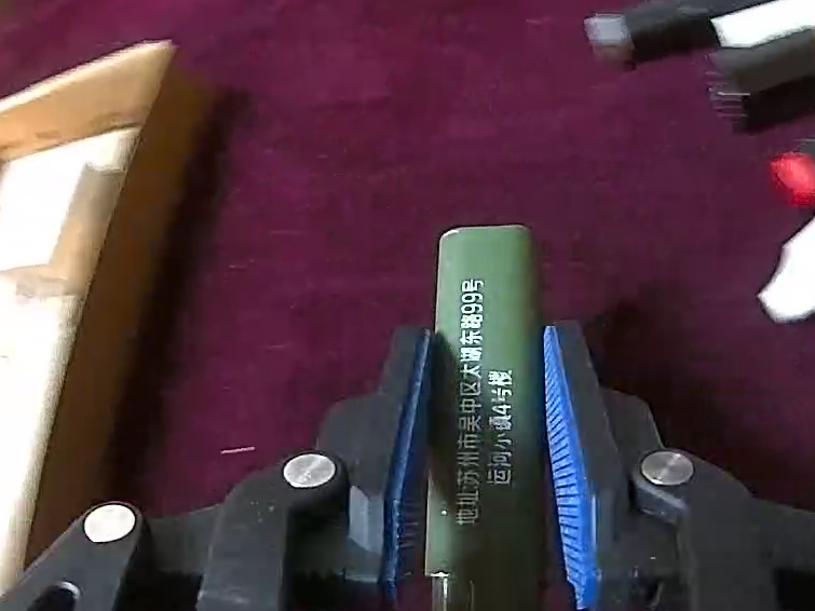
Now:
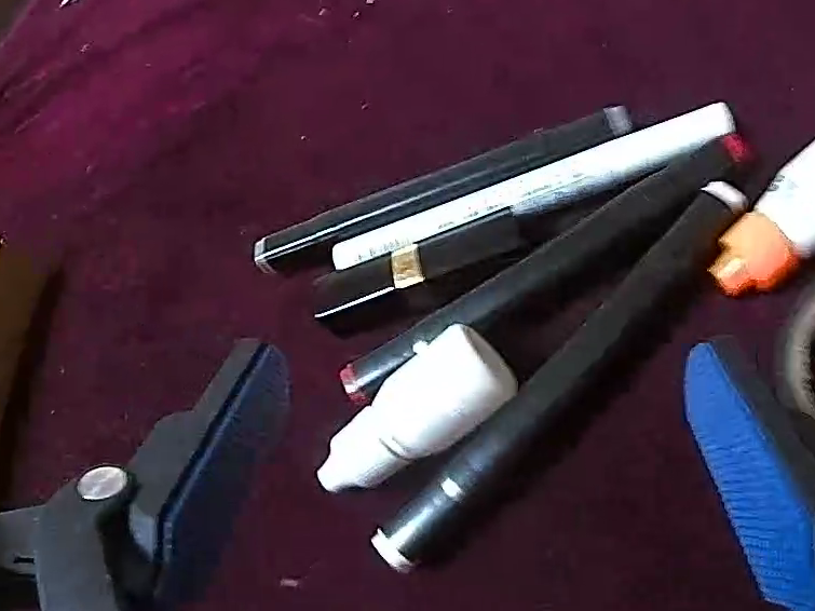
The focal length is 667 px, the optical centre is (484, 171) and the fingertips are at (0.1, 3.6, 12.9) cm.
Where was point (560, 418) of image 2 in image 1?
out of view
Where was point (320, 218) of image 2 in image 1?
[663, 1]
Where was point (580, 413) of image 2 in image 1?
out of view
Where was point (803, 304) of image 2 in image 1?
out of view
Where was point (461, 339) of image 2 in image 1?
out of view
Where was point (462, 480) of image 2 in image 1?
out of view
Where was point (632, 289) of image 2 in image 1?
out of view
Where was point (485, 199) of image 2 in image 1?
out of view
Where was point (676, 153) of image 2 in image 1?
out of view
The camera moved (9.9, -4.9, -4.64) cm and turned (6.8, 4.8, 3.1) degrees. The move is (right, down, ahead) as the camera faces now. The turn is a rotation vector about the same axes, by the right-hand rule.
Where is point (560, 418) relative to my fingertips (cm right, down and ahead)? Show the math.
Match in image 1: out of view, so can't triangulate
Estimated depth ≈ 16.8 cm
Right of the camera ≈ 2.0 cm
Down from the camera ≈ 6.6 cm
Offset = (right, down, depth) - fingertips = (2.0, 6.6, 16.8) - (0.1, 3.6, 12.9) = (1.9, 3.0, 3.9) cm
Would closing now pinch that exact spot? no
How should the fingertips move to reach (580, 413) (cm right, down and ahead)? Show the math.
Match in image 1: out of view, so can't triangulate
Estimated depth ≈ 17.6 cm
Right of the camera ≈ 2.7 cm
Down from the camera ≈ 6.8 cm
Offset = (right, down, depth) - fingertips = (2.7, 6.8, 17.6) - (0.1, 3.6, 12.9) = (2.6, 3.2, 4.7) cm
Would closing now pinch that exact spot? no
